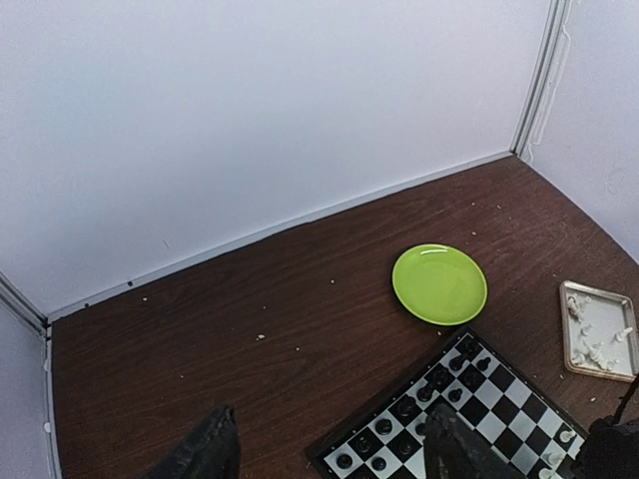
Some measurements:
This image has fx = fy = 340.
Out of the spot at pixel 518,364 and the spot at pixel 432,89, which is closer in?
the spot at pixel 518,364
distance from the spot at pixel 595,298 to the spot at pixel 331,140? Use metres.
0.553m
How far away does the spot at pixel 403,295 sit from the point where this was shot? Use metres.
0.481m
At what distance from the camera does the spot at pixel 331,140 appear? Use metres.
0.544m
